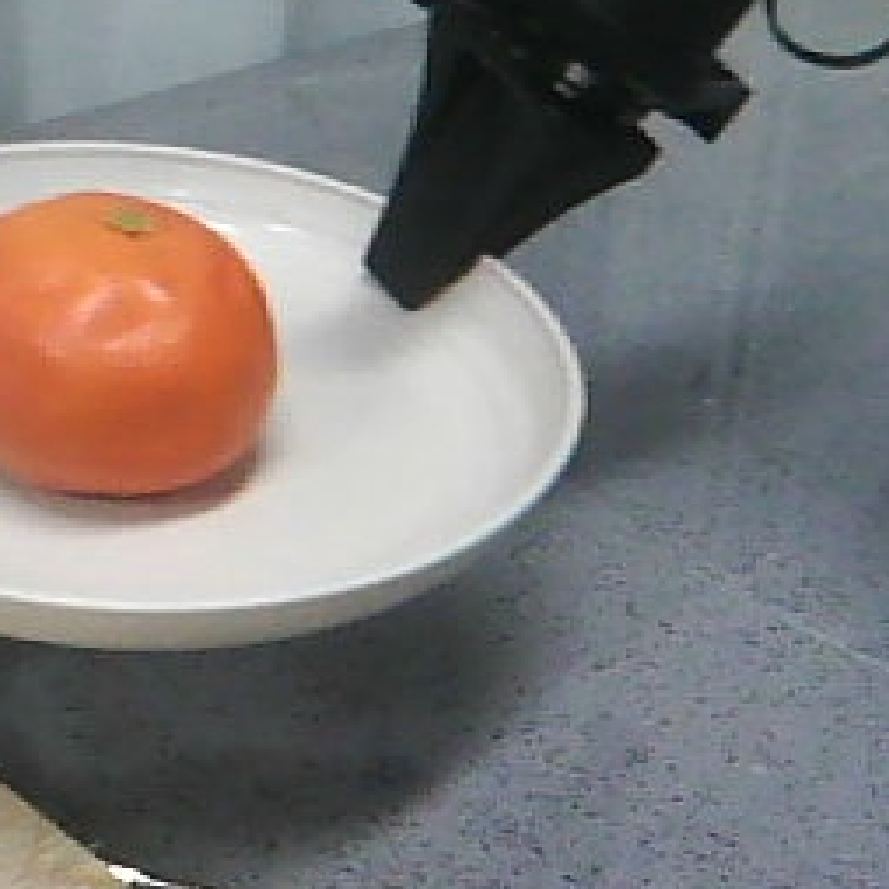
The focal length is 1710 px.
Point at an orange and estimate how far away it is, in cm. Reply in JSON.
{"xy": [99, 320], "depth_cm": 37.3}
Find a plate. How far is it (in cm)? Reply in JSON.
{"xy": [418, 425], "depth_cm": 43.6}
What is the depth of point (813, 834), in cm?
42.5
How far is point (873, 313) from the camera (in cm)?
67.8
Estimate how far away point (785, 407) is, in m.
0.607
